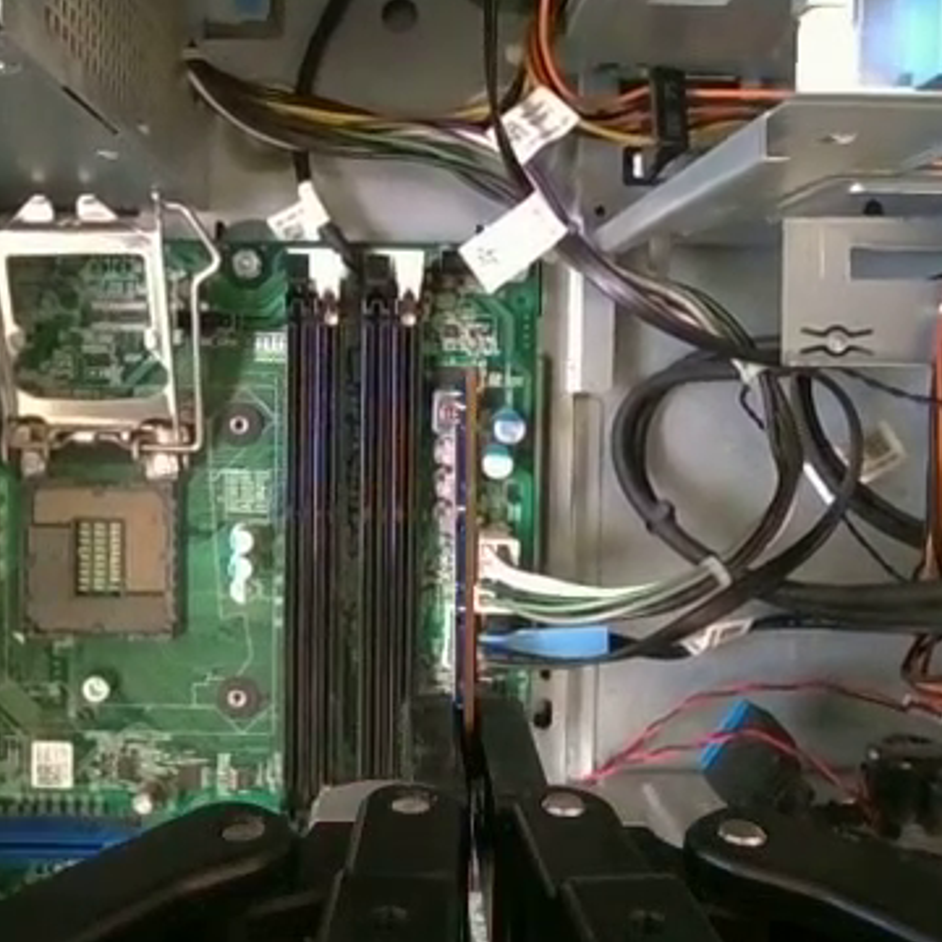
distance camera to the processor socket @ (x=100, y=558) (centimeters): 28.2
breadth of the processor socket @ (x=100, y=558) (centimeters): 4.0
